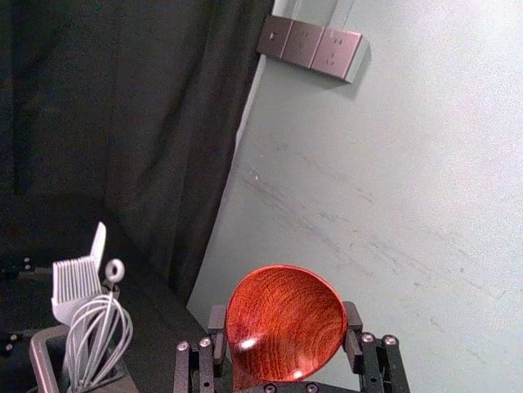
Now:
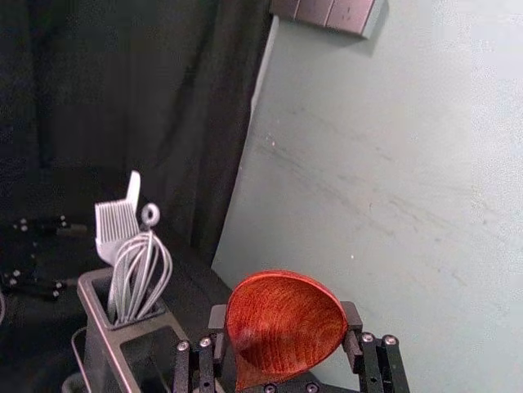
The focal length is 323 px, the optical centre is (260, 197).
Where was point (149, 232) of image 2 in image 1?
[110, 293]
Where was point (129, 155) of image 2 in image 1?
[109, 184]
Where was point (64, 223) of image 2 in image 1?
[27, 266]
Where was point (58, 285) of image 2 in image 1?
[13, 337]
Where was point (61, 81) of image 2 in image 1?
[42, 109]
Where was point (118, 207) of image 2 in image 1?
[78, 265]
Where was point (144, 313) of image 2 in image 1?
[100, 379]
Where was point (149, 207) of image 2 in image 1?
[113, 263]
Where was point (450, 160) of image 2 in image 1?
[428, 206]
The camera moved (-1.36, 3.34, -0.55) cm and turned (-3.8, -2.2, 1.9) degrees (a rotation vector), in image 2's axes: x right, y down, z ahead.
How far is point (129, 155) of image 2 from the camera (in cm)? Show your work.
In image 1: (109, 184)
Lens distortion: small
Without the rotation = (109, 184) rotated by (3.8, 2.2, -1.9) degrees = (123, 168)
Disparity in y = 168 - 155 = 13 px
Pixels from centre = 168 - 197 = -29 px
Depth = (focal length * move down - pixels from centre * move ahead) / disparity = (323 * 3.34 - (-29) * (-0.55)) / 13 = (1078.82 - 15.95) / 13 = 1062.87 / 13 = 81.8 cm
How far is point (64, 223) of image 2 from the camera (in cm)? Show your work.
In image 1: (27, 266)
Lens distortion: small
Without the rotation = (27, 266) rotated by (3.8, 2.2, -1.9) degrees = (50, 250)
Disparity in y = 250 - 223 = 27 px
Pixels from centre = 250 - 197 = 53 px
Depth = (focal length * move down - pixels from centre * move ahead) / disparity = (323 * 3.34 - 53 * (-0.55)) / 27 = (1078.82 - (-29.15)) / 27 = 1107.97 / 27 = 41.0 cm
